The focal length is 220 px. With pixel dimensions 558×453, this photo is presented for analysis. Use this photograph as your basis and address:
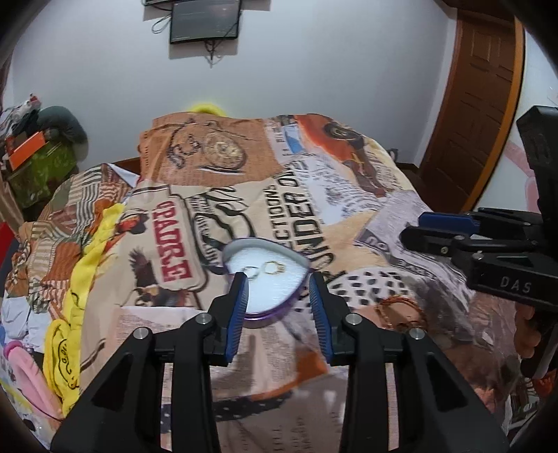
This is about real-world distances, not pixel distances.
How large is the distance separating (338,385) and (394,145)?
2.12 metres

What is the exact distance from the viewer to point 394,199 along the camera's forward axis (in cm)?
39.6

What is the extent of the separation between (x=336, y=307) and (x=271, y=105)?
1.45m

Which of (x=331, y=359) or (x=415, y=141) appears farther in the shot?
(x=415, y=141)

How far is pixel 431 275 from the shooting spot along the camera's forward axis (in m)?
0.22

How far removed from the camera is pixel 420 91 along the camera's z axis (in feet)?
4.45

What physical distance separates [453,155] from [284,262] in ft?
6.75

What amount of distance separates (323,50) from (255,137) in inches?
39.69

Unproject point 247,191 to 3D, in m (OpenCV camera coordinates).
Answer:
(-0.063, -0.066, 0.418)

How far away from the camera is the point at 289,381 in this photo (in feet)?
0.49

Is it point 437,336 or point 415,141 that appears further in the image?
point 415,141

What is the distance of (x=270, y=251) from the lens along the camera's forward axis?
254 millimetres

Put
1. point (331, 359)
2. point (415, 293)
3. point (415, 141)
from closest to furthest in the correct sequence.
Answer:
point (331, 359)
point (415, 293)
point (415, 141)

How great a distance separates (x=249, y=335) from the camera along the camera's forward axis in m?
0.20

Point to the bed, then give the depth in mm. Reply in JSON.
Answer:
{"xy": [349, 195], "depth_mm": 355}

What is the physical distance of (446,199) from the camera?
1542 mm

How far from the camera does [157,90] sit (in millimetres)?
962

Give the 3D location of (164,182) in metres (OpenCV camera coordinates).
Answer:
(-0.258, -0.093, 0.425)
